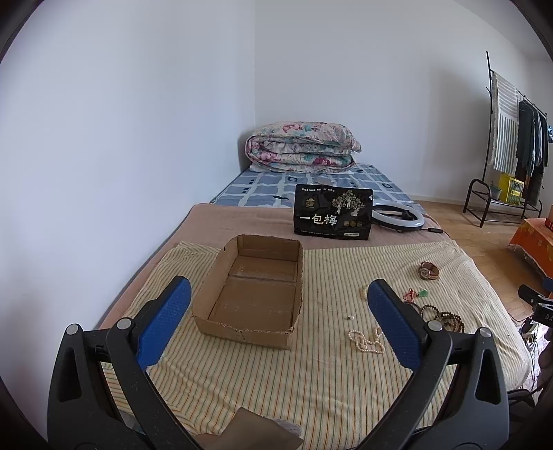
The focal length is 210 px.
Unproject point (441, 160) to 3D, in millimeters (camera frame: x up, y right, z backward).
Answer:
(569, 1635, -1585)

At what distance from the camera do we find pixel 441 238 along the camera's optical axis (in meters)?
0.591

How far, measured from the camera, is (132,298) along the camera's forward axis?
1.246 feet

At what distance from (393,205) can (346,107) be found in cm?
114.4

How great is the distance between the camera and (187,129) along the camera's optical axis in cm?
68.6

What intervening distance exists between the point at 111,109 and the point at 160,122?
0.207 m

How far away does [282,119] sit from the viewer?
1.660m

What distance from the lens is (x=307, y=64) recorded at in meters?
1.416

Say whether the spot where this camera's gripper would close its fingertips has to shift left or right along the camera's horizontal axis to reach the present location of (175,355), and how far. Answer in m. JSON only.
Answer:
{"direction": "left", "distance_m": 0.170}

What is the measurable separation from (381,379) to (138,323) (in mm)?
348

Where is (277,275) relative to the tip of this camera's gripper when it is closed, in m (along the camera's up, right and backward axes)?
(-0.093, 0.003, -0.337)

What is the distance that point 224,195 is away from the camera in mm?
1019

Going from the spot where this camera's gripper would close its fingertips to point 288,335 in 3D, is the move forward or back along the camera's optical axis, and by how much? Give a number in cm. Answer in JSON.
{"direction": "forward", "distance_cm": 14.5}

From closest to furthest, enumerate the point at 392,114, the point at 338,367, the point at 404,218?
the point at 338,367 → the point at 404,218 → the point at 392,114

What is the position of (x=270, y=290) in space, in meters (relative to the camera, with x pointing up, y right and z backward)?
(-0.150, -0.012, -0.425)

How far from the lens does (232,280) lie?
0.453 meters

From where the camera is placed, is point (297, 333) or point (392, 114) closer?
point (297, 333)

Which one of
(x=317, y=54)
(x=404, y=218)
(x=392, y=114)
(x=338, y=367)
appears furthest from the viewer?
(x=392, y=114)

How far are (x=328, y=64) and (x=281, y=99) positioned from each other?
1.705 feet

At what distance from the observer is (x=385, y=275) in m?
0.454

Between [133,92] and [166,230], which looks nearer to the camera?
[133,92]

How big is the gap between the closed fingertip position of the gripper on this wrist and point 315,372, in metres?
0.252

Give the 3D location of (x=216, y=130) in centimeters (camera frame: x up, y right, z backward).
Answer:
(42.7, -29.2, -95.2)

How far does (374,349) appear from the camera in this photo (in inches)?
11.36

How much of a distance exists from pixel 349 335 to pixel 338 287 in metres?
0.130

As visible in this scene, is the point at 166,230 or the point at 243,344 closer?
the point at 243,344

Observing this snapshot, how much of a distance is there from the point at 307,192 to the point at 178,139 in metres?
0.468
